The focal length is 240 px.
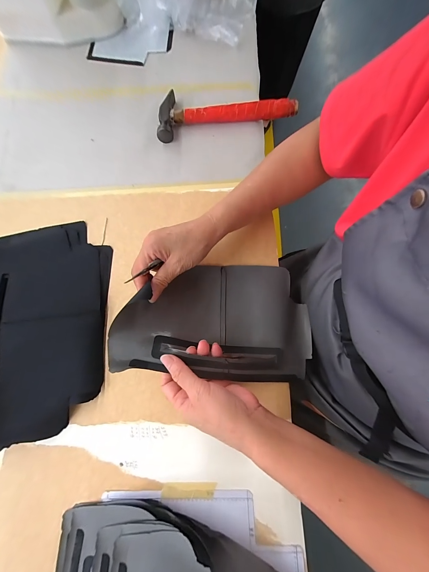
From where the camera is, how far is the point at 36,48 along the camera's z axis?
1.581ft

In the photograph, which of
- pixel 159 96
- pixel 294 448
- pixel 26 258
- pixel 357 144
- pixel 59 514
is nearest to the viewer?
pixel 294 448

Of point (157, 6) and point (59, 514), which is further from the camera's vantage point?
point (157, 6)

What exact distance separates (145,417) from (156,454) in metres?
0.048

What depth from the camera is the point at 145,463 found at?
1.035 ft

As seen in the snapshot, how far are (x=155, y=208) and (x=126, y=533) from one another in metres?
0.446

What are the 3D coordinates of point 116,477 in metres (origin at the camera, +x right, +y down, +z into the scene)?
(-0.128, 0.249, 0.314)

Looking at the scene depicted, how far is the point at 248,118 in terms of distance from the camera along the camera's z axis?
42.7cm

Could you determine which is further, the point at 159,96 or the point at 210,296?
the point at 159,96

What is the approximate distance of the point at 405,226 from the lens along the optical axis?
21.1cm

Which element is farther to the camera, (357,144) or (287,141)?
(287,141)

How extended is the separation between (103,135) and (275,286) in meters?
0.416

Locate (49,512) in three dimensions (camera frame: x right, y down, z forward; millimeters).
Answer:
(-210, 289, 307)

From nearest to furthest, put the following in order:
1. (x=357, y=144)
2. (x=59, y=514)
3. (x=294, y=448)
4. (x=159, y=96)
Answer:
(x=294, y=448), (x=357, y=144), (x=59, y=514), (x=159, y=96)

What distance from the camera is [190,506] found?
0.299 m

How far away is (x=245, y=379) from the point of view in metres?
0.313

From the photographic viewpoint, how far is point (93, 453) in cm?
32.4

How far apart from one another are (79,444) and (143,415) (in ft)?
0.307

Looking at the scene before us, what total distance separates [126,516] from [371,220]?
1.462 ft

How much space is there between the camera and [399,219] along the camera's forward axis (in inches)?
8.57

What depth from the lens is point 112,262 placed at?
385 millimetres

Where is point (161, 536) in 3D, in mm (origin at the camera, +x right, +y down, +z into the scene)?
(-63, 296, 284)

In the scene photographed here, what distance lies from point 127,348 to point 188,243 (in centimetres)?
14.9
